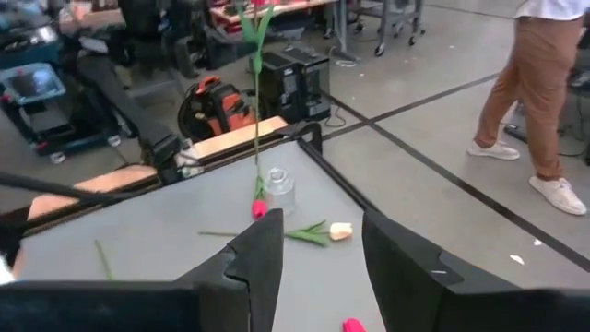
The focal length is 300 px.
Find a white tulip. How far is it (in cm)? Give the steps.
Position in the image: (341, 229)
Edge pixels: (329, 231), (352, 231)
Size in the image = 352 - 329 = 23 px
Physical size: about 4.5 cm
Depth = focal length * physical size / size in the image = 300 * 4.5 / 23 = 58.7 cm
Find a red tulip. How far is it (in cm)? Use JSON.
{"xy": [259, 204], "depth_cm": 66.7}
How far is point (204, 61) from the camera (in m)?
0.467
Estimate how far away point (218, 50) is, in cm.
47.6
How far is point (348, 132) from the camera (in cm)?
246.9
